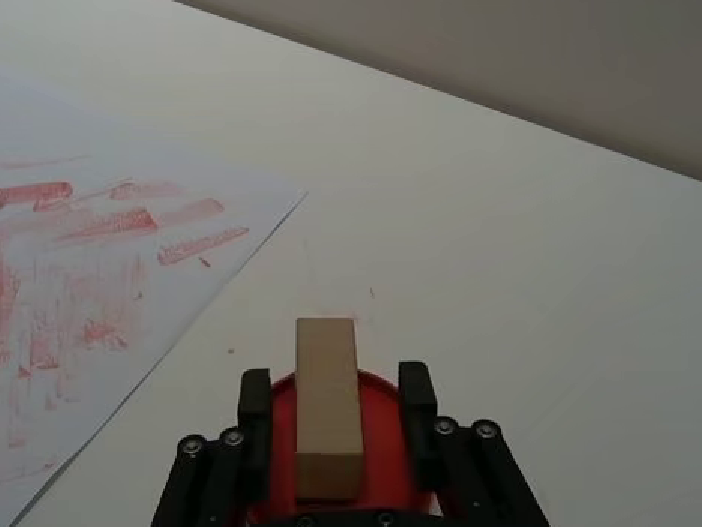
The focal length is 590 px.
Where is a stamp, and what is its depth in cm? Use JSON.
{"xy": [327, 403], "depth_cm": 15.5}
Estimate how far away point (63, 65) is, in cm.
38.0
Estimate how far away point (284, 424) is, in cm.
15.7
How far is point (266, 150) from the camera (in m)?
0.33
